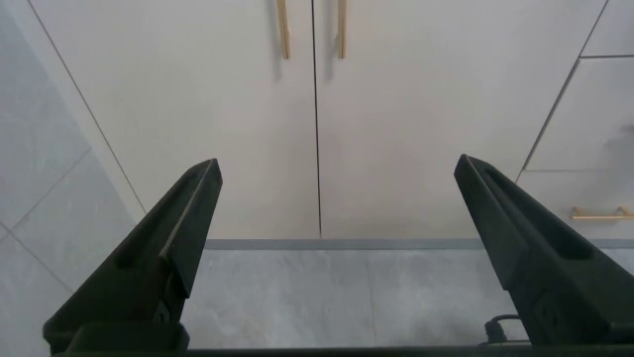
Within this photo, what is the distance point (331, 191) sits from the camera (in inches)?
25.29

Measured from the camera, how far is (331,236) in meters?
0.737

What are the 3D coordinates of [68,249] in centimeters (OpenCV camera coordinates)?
(-41.5, 10.7, 53.8)

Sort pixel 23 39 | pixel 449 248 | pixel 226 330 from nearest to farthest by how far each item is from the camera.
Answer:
1. pixel 23 39
2. pixel 226 330
3. pixel 449 248

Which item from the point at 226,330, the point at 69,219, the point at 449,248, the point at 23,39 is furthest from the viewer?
the point at 449,248

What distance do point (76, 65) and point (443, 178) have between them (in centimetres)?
64.9

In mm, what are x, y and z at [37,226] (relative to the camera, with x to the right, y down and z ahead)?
(-422, 61, 482)

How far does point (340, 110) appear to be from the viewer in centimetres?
52.2

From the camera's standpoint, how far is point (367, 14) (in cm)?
42.4

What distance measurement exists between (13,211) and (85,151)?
15.7 cm

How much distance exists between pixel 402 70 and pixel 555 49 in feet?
0.706

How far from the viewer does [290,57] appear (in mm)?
466

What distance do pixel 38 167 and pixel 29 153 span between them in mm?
24

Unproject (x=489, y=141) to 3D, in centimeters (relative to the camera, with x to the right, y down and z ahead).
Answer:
(31.0, -7.9, 55.0)

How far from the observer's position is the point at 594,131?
1.765 feet

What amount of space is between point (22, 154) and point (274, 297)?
1.775ft

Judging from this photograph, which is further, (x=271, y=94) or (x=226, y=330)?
(x=226, y=330)

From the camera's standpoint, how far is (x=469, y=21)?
1.390ft

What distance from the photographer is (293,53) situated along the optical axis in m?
0.462

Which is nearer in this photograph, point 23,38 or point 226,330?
point 23,38

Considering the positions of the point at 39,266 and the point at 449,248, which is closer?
the point at 39,266

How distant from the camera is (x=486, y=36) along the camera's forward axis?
436 mm

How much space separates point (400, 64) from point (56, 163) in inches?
22.32
